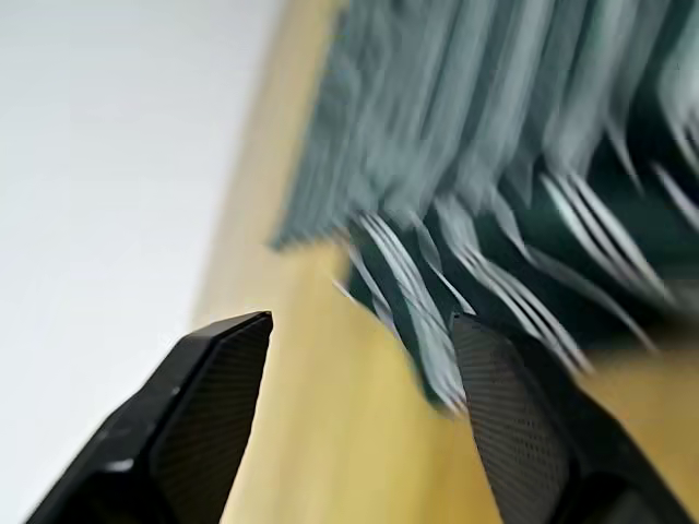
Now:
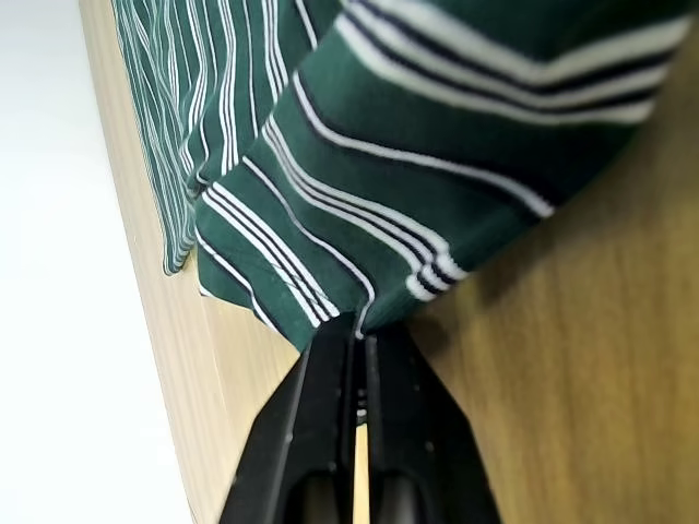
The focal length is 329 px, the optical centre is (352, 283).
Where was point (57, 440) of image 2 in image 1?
[110, 338]
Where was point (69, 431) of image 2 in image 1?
[122, 335]
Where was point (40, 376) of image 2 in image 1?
[122, 280]
